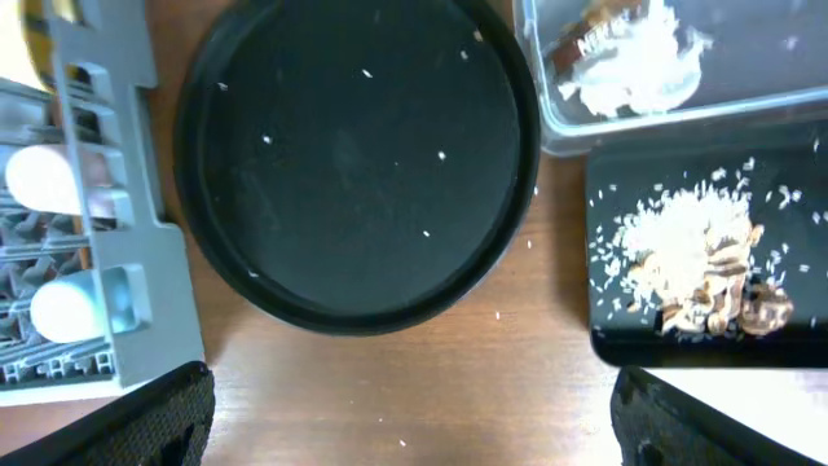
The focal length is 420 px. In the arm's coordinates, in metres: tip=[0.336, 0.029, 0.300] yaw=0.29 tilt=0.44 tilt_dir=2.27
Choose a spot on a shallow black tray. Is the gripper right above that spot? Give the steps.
Shallow black tray: pixel (789, 194)
Going straight down, the gripper lands at: (472, 260)
Gap right in the image: about 0.262 m
Gap up in the image: about 0.060 m
Image right, in the arm's axes = (cos(yaw), sin(yaw)) = (cos(0.29), sin(0.29)) = (0.958, 0.286)
Image up, in the arm's axes = (-sin(yaw), cos(yaw)) = (-0.286, 0.958)
Move = gap right * image right + gap up * image up = 0.262 * (0.958, 0.286) + 0.060 * (-0.286, 0.958) = (0.234, 0.132) m
Target = tip + move = (0.336, 0.029) + (0.234, 0.132) = (0.570, 0.161) m
Distance to move = sqrt(0.234^2 + 0.132^2) = 0.269 m
Lined up (within 0.02 m)? 0.269 >= 0.02, so no
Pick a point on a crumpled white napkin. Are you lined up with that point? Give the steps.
Crumpled white napkin: pixel (626, 65)
Going straight down, the gripper lands at: (472, 260)
Gap right in the image: about 0.123 m
Gap up in the image: about 0.161 m
Image right, in the arm's axes = (cos(yaw), sin(yaw)) = (cos(0.29), sin(0.29)) = (0.958, 0.286)
Image up, in the arm's axes = (-sin(yaw), cos(yaw)) = (-0.286, 0.958)
Move = gap right * image right + gap up * image up = 0.123 * (0.958, 0.286) + 0.161 * (-0.286, 0.958) = (0.072, 0.189) m
Target = tip + move = (0.336, 0.029) + (0.072, 0.189) = (0.408, 0.218) m
Distance to move = sqrt(0.072^2 + 0.189^2) = 0.202 m
Lined up (within 0.02 m)? 0.202 >= 0.02, so no
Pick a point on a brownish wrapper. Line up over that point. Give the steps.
Brownish wrapper: pixel (584, 47)
Going straight down, the gripper lands at: (472, 260)
Gap right in the image: about 0.090 m
Gap up in the image: about 0.177 m
Image right, in the arm's axes = (cos(yaw), sin(yaw)) = (cos(0.29), sin(0.29)) = (0.958, 0.286)
Image up, in the arm's axes = (-sin(yaw), cos(yaw)) = (-0.286, 0.958)
Move = gap right * image right + gap up * image up = 0.090 * (0.958, 0.286) + 0.177 * (-0.286, 0.958) = (0.036, 0.195) m
Target = tip + move = (0.336, 0.029) + (0.036, 0.195) = (0.372, 0.224) m
Distance to move = sqrt(0.036^2 + 0.195^2) = 0.198 m
Lined up before the move (within 0.02 m)? 0.198 >= 0.02, so no
